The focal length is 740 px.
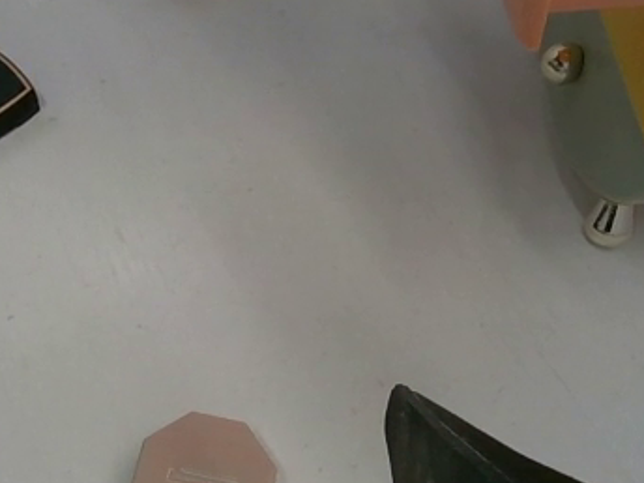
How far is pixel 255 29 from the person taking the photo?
20.75 inches

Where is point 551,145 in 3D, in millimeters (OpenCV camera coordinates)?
(141, -58, 492)

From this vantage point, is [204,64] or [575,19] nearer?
[575,19]

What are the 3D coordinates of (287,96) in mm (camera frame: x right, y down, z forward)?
(-24, -94, 494)

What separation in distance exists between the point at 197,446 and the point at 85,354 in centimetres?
9.1

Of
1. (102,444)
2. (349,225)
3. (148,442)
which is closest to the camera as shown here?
(148,442)

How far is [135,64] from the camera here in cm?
49.7

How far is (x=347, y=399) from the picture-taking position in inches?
14.92

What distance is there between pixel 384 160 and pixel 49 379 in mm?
241

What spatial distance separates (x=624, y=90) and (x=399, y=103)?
0.142 meters

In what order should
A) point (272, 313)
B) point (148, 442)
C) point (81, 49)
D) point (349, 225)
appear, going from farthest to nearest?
1. point (81, 49)
2. point (349, 225)
3. point (272, 313)
4. point (148, 442)

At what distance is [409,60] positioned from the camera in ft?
1.715

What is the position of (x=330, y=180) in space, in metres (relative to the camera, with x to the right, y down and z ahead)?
(0.004, -0.036, 0.458)

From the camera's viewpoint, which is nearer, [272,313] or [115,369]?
[115,369]

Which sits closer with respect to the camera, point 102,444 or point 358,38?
point 102,444

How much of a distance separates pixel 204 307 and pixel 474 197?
17.8 centimetres

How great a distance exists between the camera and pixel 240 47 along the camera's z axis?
0.515 meters

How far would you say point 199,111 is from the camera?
47.9 cm

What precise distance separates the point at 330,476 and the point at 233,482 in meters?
0.057

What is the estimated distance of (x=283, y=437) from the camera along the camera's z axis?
1.192 ft

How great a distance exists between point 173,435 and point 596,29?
12.09 inches

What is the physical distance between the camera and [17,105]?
1.471ft

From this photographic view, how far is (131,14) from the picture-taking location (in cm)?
52.5
